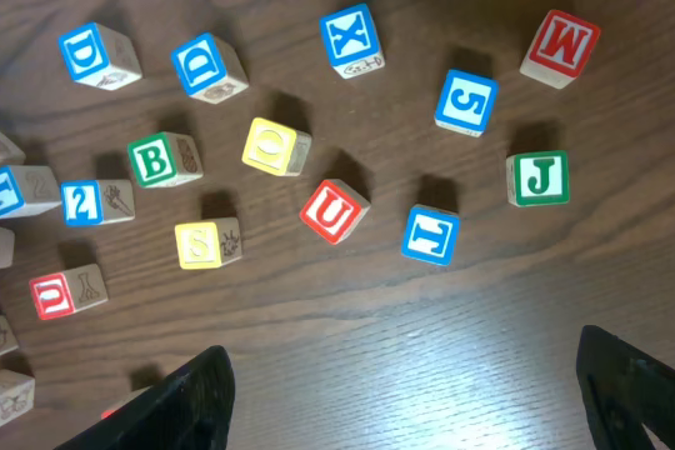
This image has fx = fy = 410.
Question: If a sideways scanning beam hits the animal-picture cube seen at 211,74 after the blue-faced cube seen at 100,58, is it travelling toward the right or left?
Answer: right

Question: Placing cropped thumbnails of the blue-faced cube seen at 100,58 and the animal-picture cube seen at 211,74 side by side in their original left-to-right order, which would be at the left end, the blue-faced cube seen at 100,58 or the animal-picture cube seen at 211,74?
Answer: the blue-faced cube

